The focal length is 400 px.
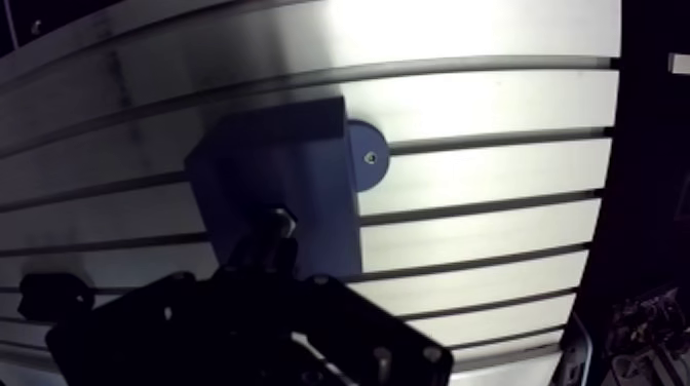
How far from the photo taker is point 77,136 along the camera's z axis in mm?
234

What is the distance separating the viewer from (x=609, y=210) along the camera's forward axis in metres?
1.398

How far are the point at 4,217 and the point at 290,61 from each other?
1.016ft

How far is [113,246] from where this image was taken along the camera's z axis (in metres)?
0.287

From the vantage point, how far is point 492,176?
0.815 ft

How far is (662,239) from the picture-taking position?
1.474 m

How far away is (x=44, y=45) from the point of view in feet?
0.651

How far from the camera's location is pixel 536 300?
0.310 metres

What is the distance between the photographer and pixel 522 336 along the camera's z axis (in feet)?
1.103

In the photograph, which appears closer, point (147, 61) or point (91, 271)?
point (147, 61)

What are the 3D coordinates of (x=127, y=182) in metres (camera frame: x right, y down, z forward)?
(-0.157, -0.016, 0.260)

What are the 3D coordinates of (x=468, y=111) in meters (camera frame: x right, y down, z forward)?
(0.078, -0.056, 0.226)

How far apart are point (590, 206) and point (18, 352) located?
690 mm

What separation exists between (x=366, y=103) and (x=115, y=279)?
26.0cm

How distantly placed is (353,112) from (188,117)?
0.103 m

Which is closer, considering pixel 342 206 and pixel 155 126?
pixel 342 206

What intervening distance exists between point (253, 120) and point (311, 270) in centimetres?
8.6

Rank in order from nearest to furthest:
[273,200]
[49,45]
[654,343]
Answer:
[273,200] → [49,45] → [654,343]

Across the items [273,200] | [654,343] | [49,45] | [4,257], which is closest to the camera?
[273,200]

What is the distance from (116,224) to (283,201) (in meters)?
0.177

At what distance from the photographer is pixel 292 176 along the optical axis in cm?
17.2

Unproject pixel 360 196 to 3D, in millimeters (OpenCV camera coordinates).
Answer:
(13, -5, 257)
